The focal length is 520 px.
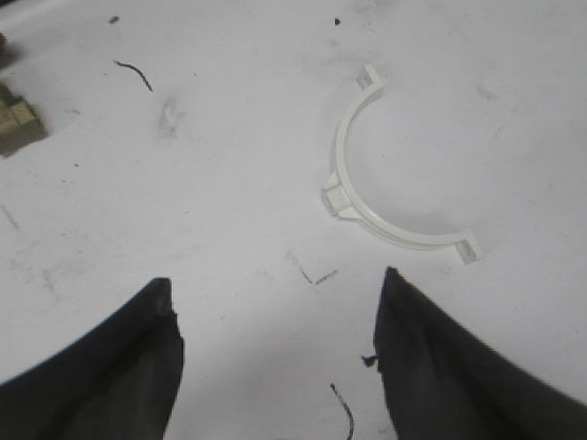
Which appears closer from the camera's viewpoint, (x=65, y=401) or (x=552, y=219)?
(x=65, y=401)

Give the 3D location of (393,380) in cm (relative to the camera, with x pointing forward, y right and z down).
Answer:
(11.0, 2.1, 3.3)

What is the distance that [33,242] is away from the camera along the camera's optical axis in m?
0.33

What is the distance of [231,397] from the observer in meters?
0.31

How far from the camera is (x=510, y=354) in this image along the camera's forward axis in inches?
13.13

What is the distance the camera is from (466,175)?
0.36m

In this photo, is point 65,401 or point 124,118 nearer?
point 65,401

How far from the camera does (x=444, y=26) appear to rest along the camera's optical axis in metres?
0.39

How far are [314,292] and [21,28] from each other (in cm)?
27.4

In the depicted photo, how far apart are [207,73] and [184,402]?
0.718 feet

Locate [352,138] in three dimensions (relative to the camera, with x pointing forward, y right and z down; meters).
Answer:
(0.363, 0.041, -0.058)

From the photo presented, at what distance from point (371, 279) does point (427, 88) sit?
14.8 cm

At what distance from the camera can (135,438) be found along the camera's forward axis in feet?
0.30

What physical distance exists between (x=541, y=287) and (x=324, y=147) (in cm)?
16.9

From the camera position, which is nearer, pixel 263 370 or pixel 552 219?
pixel 263 370

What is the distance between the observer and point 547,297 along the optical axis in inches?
13.58

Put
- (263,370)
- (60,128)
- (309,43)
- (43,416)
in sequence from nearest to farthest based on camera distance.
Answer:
1. (43,416)
2. (263,370)
3. (60,128)
4. (309,43)

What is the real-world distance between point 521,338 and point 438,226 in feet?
0.28

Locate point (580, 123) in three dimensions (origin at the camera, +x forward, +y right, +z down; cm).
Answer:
(38.0, 20.8, -7.0)

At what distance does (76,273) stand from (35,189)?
2.45 inches

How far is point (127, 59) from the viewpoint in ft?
1.19

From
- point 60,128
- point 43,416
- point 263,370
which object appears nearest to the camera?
point 43,416

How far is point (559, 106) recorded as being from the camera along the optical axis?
15.06 inches
